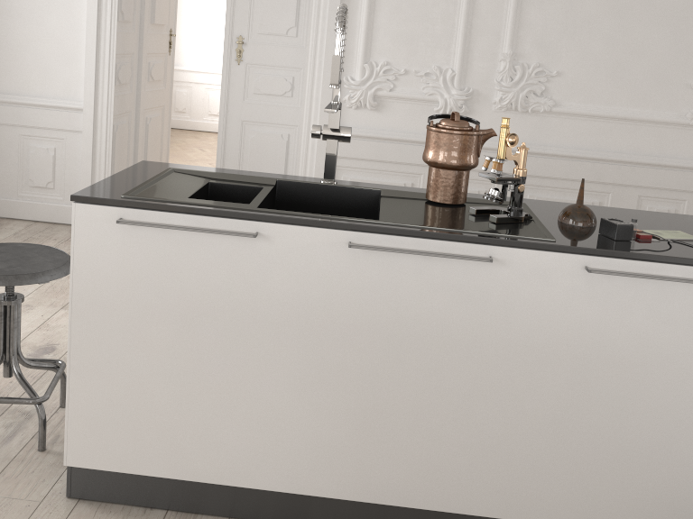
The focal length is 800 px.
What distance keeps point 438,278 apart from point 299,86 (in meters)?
3.59

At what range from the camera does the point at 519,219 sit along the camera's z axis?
2.29 metres

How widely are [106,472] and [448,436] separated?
3.16 feet

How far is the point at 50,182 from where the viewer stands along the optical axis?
201 inches

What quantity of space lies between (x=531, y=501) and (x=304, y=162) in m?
3.10

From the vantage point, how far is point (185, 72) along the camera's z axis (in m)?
10.0

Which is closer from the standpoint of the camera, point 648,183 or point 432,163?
point 432,163

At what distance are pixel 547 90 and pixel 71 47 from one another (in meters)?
2.97

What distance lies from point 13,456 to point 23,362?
305 millimetres

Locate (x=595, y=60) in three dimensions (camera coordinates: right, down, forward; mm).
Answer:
(1507, -1199, 4741)

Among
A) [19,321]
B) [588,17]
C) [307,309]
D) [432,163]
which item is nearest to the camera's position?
[307,309]

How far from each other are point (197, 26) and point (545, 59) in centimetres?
624

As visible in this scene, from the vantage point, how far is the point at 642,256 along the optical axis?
206 centimetres

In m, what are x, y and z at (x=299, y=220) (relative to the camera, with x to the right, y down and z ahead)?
(-0.12, -0.10, 2.09)

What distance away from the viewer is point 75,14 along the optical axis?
190 inches

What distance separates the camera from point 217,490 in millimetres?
2314

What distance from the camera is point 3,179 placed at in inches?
202

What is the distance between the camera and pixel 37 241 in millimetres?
4768

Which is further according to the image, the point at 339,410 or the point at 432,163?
the point at 432,163

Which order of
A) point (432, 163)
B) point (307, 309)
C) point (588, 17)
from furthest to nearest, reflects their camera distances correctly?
point (588, 17)
point (432, 163)
point (307, 309)

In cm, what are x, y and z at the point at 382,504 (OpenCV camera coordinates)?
(10, 67, 229)

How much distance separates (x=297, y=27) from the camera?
17.5ft

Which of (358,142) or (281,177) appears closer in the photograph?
(281,177)
